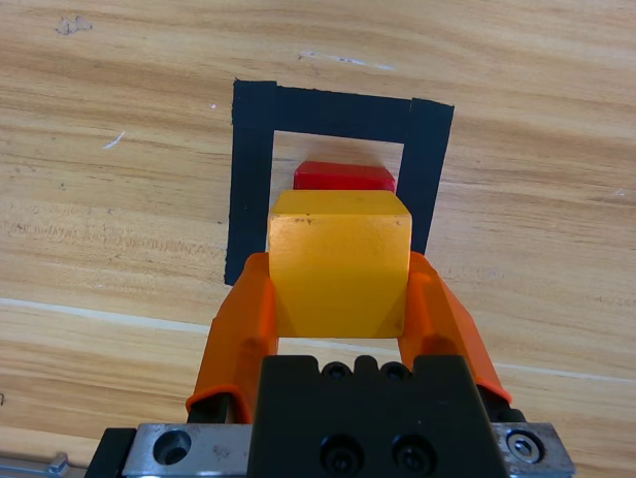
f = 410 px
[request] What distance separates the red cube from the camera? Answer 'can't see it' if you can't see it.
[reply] 0.169 m
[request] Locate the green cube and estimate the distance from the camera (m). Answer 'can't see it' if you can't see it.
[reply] can't see it
